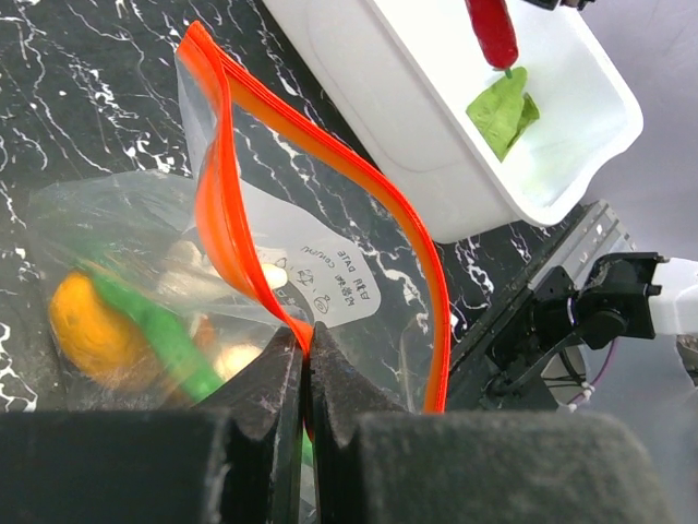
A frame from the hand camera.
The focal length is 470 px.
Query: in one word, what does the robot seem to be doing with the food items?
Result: bagging
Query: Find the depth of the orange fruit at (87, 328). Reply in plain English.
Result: 0.306 metres.
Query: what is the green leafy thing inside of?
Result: a white plastic bin
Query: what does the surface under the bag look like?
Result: black marble with white veins
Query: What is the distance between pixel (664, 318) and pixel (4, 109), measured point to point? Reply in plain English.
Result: About 0.608 metres apart.
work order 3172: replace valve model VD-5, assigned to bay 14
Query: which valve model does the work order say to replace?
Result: VD-5
